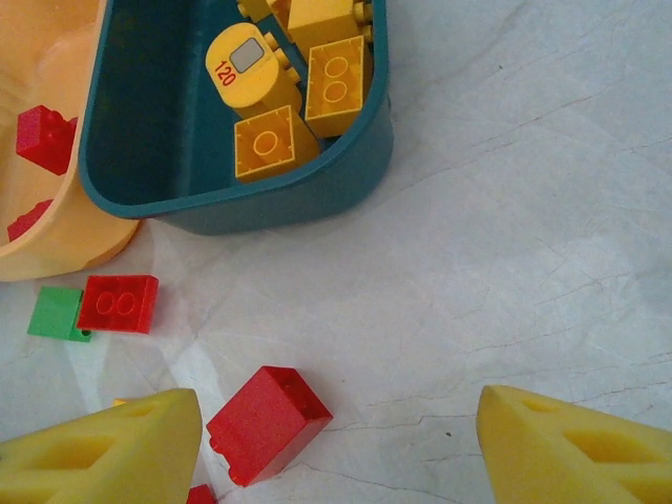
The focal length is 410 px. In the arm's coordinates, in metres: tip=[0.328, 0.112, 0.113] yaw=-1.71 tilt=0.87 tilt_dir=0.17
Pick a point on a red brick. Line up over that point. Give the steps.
Red brick: at (268, 423)
Where the gripper would land: (414, 406)
Gap right in the image ≈ -0.055 m
Gap up in the image ≈ -0.006 m
Image right, in the arm's axes = (cos(yaw), sin(yaw)) = (cos(-1.71), sin(-1.71)) = (-0.139, -0.990)
Image up, in the arm's axes = (-sin(yaw), cos(yaw)) = (0.990, -0.139)
Move = gap right · image right + gap up · image up = -0.055 · (-0.139, -0.990) + (-0.006) · (0.990, -0.139) = (0.002, 0.055) m
Goal = tip + move = (0.328, 0.112) + (0.002, 0.055) = (0.330, 0.167) m
Distance to move = √(0.002² + 0.055²) = 0.055 m
Lined up to begin with (within 0.02 m)? 0.055 ≥ 0.02, so no
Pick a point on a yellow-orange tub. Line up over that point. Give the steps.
Yellow-orange tub: at (53, 236)
Where the gripper would land: (414, 406)
Gap right in the image ≈ -0.174 m
Gap up in the image ≈ 0.086 m
Image right, in the arm's axes = (cos(yaw), sin(yaw)) = (cos(-1.71), sin(-1.71)) = (-0.139, -0.990)
Image up, in the arm's axes = (-sin(yaw), cos(yaw)) = (0.990, -0.139)
Move = gap right · image right + gap up · image up = -0.174 · (-0.139, -0.990) + 0.086 · (0.990, -0.139) = (0.109, 0.160) m
Goal = tip + move = (0.328, 0.112) + (0.109, 0.160) = (0.437, 0.272) m
Distance to move = √(0.109² + 0.160²) = 0.194 m
Lined up to begin with (within 0.02 m)? 0.194 ≥ 0.02, so no
